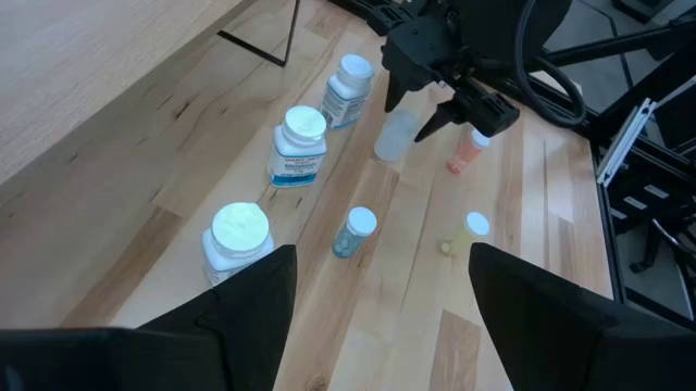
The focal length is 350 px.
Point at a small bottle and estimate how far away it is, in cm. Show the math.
Pixel: (346, 92)
Edge pixels: (332, 128), (360, 56)
Apparent size = √((360 - 332)² + (128 - 56)²) = 77 px
Actual size ≈ 9.1 cm
Depth = focal length · actual size / apparent size = 350 · 9.1 / 77 = 41.4 cm
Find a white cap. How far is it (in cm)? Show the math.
Pixel: (361, 223)
Edge pixels: (348, 217), (375, 226)
Apparent size = √((375 - 348)² + (226 - 217)²) = 28 px
Actual size ≈ 2.6 cm
Depth = focal length · actual size / apparent size = 350 · 2.6 / 28 = 32.5 cm
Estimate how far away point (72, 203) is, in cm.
30.2
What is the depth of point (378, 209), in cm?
40.7
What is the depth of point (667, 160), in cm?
66.6
